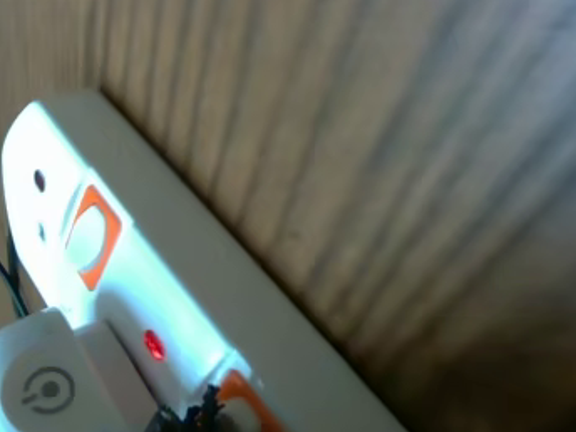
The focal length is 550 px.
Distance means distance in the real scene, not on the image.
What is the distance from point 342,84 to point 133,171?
0.189 ft

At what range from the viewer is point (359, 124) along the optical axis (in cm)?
8.4

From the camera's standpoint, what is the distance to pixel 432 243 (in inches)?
3.21

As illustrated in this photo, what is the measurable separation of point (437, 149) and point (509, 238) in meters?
0.014

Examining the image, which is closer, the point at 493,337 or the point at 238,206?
the point at 493,337

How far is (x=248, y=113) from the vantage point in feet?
0.334

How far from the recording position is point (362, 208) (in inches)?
3.50

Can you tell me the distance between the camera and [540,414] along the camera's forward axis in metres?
0.078

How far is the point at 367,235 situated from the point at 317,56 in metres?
0.029

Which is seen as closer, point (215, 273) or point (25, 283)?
point (215, 273)

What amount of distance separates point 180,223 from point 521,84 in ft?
0.230

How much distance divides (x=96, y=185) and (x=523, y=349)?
8.8 cm

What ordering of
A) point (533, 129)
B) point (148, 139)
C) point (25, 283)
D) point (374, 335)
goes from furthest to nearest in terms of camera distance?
point (25, 283)
point (148, 139)
point (374, 335)
point (533, 129)

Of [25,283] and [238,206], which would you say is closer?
[238,206]

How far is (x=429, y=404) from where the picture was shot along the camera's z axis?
0.091 metres

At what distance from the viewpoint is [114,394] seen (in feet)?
0.332

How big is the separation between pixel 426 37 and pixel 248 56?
0.035m

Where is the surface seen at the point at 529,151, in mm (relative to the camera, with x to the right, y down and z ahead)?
(27, -7, 68)

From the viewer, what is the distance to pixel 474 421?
0.282ft

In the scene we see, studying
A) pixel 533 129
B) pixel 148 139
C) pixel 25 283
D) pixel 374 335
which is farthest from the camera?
pixel 25 283

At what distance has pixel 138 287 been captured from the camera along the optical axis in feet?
0.359

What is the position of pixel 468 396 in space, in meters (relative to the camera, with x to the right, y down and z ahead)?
(0.027, 0.027, 0.085)

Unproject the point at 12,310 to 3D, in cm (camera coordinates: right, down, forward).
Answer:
(-19.5, 6.7, 35.9)
